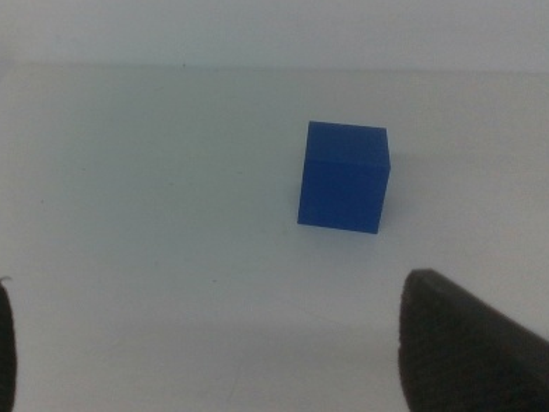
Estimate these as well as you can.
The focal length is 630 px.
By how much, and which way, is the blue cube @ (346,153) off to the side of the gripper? Relative to the jaws, the side-to-side position of the blue cube @ (346,153) is 9.4 cm to the right.
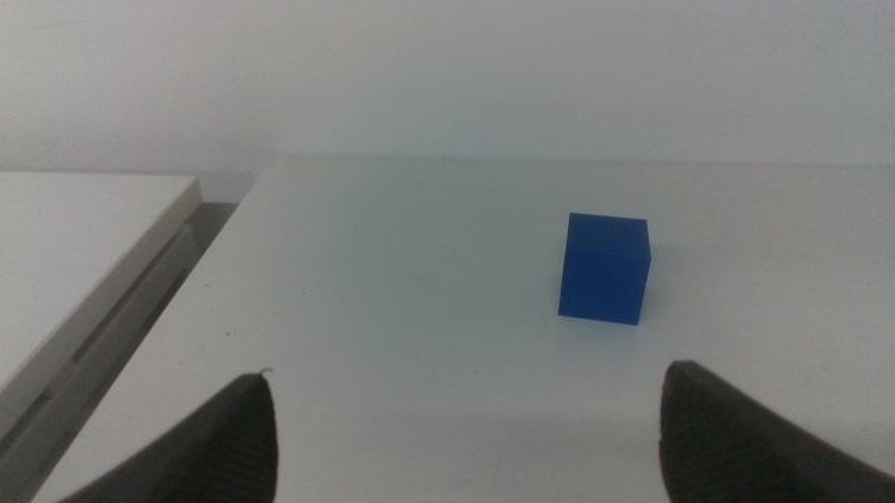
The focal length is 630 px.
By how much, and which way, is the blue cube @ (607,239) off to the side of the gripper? Relative to the jaws, the side-to-side position of the blue cube @ (607,239) is 9.6 cm to the right.
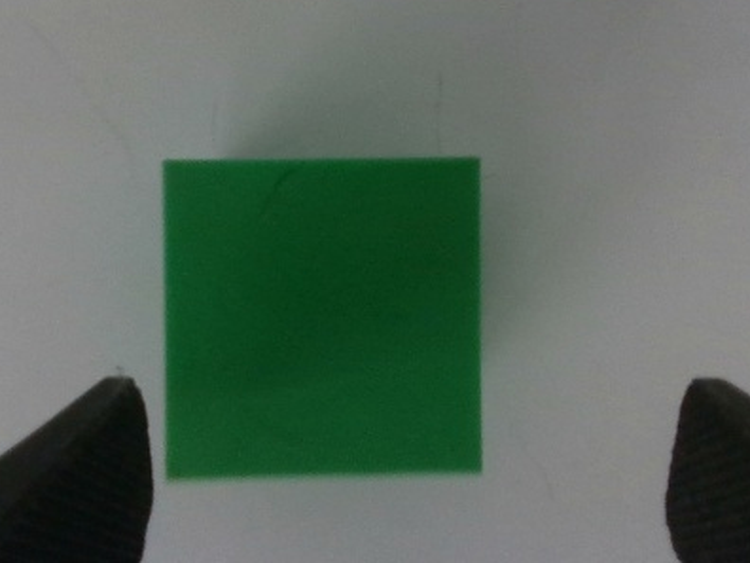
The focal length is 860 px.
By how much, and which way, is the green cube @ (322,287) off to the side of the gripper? Relative to the jaws, the side-to-side position of the green cube @ (322,287) is 1.3 cm to the left.
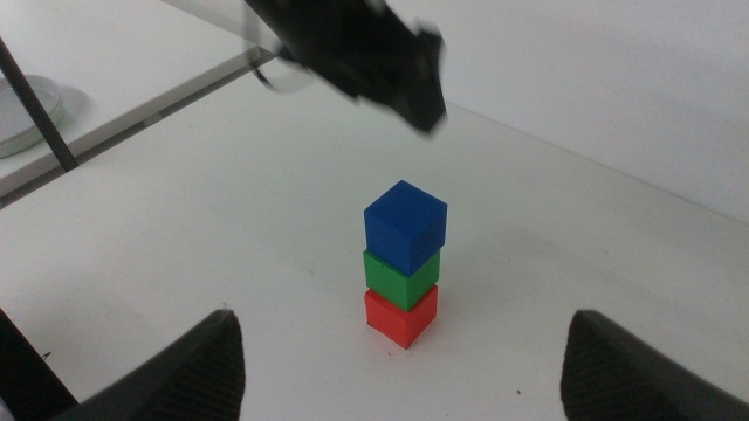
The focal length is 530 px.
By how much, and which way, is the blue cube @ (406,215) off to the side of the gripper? Relative to the jaws, the side-to-side position of the blue cube @ (406,215) is 1.7 cm to the right.
